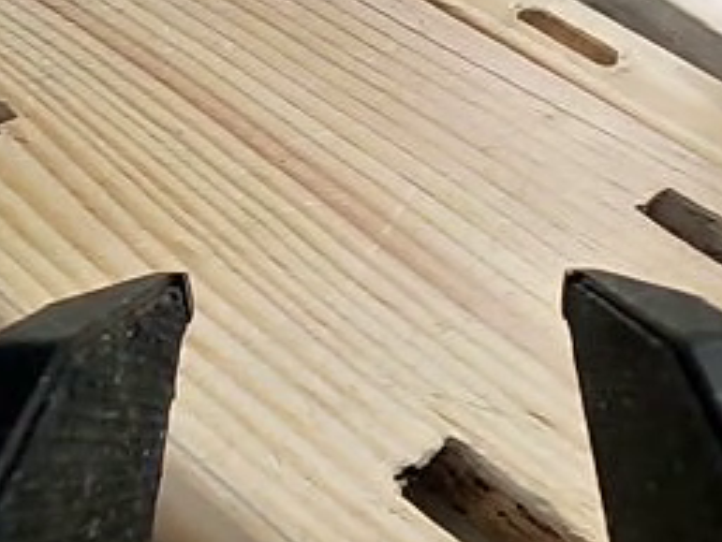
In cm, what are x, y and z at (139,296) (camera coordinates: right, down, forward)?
(-2.3, 0.3, 9.0)

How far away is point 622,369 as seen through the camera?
0.269ft

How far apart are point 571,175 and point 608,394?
0.107 metres

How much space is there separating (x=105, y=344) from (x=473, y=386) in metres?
0.074

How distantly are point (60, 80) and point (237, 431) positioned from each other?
0.088 meters

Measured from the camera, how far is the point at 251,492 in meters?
0.118

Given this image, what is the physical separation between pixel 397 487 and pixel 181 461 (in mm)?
31

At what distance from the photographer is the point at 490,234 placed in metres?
0.165

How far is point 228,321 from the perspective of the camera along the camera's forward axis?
5.41 inches

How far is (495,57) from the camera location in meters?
0.212

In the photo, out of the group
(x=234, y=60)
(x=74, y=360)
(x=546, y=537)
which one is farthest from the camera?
(x=234, y=60)

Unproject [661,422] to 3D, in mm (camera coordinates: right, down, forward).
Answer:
(25, 13, 73)

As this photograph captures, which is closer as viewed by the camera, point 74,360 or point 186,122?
point 74,360

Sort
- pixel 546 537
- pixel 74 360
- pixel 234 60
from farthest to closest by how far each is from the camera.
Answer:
pixel 234 60 > pixel 546 537 > pixel 74 360

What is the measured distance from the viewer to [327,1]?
212 millimetres

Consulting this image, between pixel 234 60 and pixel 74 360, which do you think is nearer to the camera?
pixel 74 360

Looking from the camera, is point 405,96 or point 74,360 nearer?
point 74,360

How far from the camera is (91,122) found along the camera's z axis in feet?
0.532

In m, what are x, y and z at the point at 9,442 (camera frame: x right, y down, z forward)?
(-0.026, 0.013, 0.063)

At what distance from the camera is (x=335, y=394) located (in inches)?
5.15

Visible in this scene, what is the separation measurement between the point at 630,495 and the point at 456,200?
0.097m

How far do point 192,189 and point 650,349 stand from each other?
0.102 m

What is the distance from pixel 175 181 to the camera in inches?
6.18
